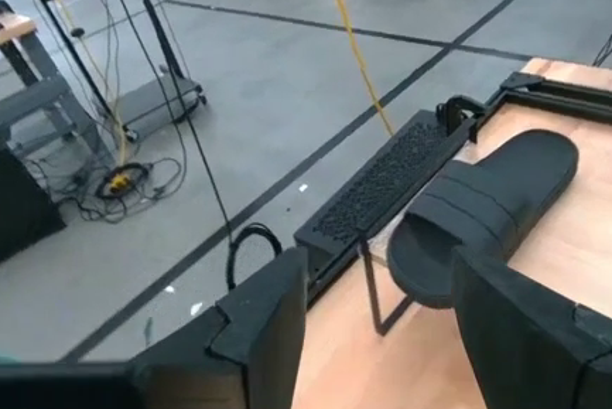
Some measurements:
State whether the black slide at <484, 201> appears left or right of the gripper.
right
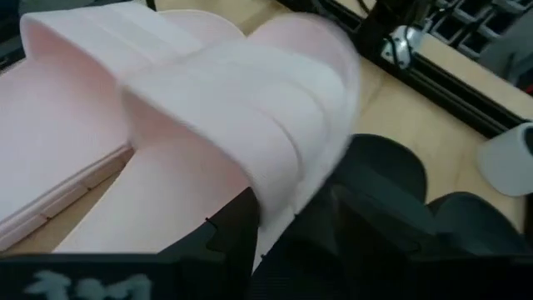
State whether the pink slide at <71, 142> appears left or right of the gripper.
left
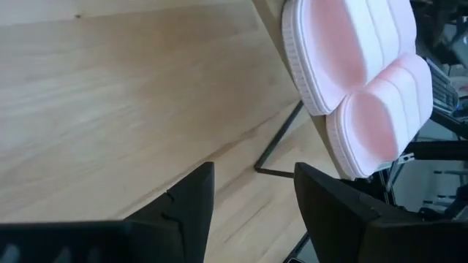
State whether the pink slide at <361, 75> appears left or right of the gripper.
right
